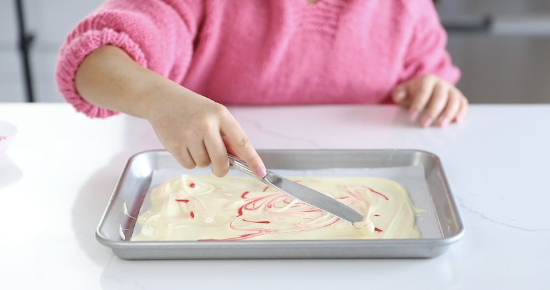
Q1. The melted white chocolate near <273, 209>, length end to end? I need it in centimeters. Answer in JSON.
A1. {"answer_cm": 25.6}

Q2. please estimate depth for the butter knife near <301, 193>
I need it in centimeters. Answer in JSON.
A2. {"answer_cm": 94.1}

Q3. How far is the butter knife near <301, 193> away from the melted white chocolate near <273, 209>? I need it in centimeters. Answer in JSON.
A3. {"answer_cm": 3.2}

